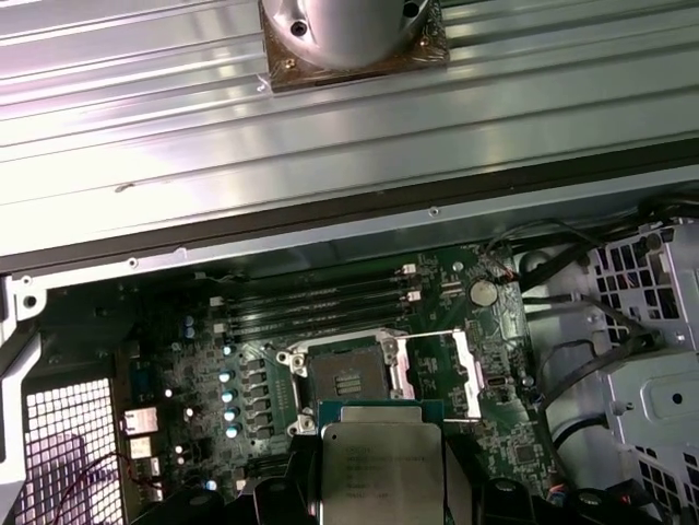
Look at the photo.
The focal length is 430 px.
Which is more close to camera, the spot at (15, 213) or the spot at (652, 299)? Answer in a sentence. The spot at (652, 299) is closest.
Which is more close to camera, the spot at (332, 448) or the spot at (252, 443)? Answer in a sentence. The spot at (332, 448) is closest.
Find the distance between the spot at (652, 299) and the spot at (332, 448). I need it in meters. Tell me briefly. Estimated: 0.245 m.
So is the spot at (299, 393) further from the camera than 0.7 m, would you say? Write 1 for yes and 0 for no. 0
What's the spatial distance between the spot at (496, 273) and the spot at (15, 213) (meters)? Tell me briefly. Looks like 0.414 m.
